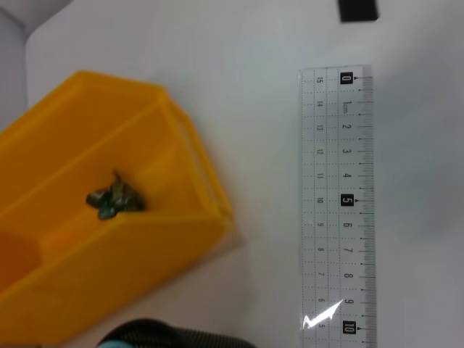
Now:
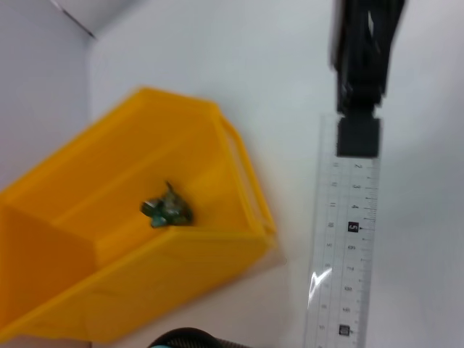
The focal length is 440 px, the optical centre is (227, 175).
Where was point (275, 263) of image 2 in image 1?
[232, 247]
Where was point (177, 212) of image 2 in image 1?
[125, 200]
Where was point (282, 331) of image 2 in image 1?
[243, 316]
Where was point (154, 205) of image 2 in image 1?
[100, 195]
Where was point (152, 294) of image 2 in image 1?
[103, 289]
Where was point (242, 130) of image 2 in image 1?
[191, 114]
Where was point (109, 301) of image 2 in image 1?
[56, 300]
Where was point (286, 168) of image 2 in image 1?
[238, 149]
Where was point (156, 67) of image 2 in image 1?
[97, 52]
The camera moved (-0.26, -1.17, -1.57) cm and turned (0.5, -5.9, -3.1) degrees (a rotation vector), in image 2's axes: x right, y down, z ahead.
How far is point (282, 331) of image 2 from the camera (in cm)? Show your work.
Match in image 1: (243, 316)
Lens distortion: small
Corrected for the turn = (243, 316) rotated by (-0.5, 5.9, 3.1) degrees = (281, 323)
Parallax in y = 323 - 331 = -8 px, too small to triangulate
Estimated depth: about 34.3 cm
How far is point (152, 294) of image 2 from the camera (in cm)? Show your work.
Match in image 1: (103, 289)
Lens distortion: small
Corrected for the turn = (103, 289) rotated by (-0.5, 5.9, 3.1) degrees = (145, 285)
Parallax in y = 285 - 294 = -9 px, too small to triangulate
Estimated depth: about 35.1 cm
